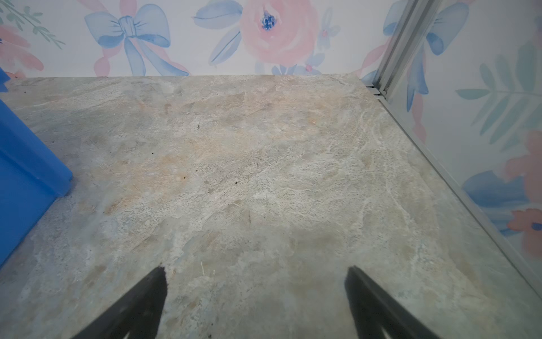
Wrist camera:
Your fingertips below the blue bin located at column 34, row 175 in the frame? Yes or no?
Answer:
Yes.
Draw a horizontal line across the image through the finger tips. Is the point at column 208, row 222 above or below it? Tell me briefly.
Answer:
The point at column 208, row 222 appears above the finger tips in the image.
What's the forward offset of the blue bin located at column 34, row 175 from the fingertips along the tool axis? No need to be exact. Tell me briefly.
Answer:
97 mm along the approach axis.
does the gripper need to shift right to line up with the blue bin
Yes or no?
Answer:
No.
